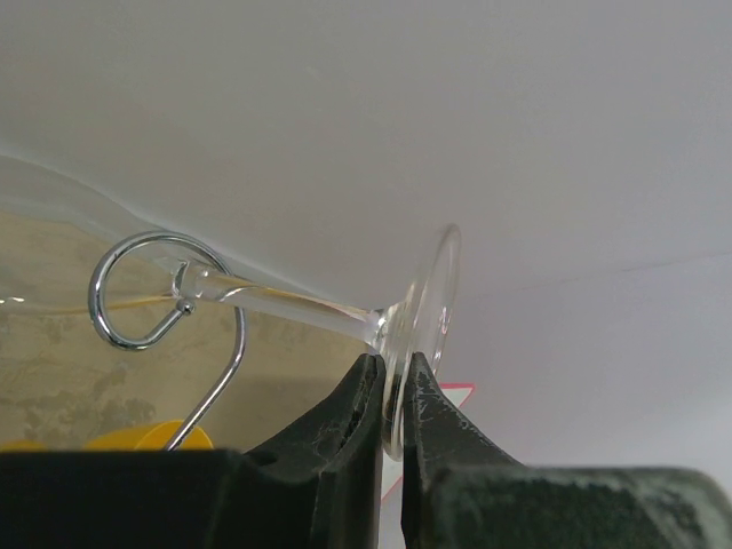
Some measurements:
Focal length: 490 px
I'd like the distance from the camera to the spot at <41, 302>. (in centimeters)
Seen from the camera, the spot at <41, 302> lies at a depth of 46.7cm.

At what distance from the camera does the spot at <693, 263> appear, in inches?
From the viewpoint of this photo, the spot at <693, 263> is 32.0in away.

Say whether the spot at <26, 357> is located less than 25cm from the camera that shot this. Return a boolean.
false

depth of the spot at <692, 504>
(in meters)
The spot at <692, 504> has a depth from the camera of 0.029m.

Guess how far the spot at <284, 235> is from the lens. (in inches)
From the lens, the spot at <284, 235> is about 25.3in away.

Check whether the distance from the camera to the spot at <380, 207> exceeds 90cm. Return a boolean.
false

